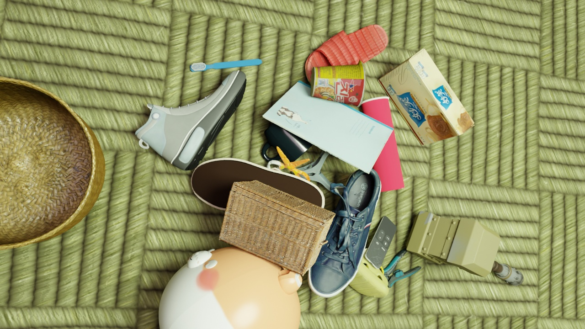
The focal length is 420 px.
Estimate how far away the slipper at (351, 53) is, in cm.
101.8
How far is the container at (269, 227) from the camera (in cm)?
79.9
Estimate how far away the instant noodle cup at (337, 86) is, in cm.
95.5
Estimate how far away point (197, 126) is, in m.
0.87
